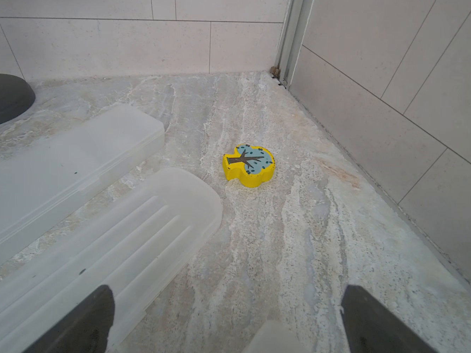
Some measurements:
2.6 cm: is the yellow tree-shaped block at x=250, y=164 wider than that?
yes
